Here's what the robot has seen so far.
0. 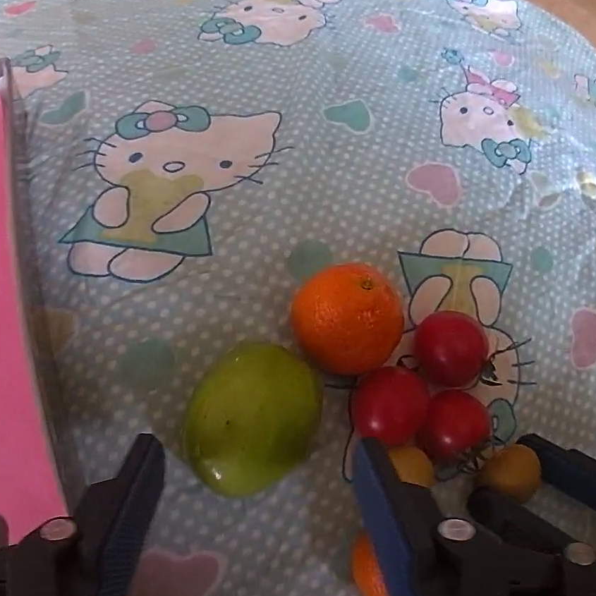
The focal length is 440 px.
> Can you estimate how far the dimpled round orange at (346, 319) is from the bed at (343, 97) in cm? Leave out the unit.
15.8
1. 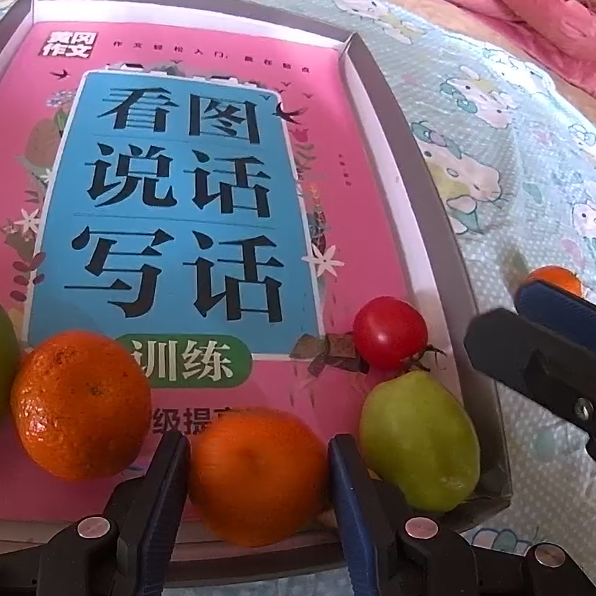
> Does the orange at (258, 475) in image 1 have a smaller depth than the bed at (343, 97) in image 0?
Yes.
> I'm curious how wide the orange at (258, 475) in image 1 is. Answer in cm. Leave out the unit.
3.5
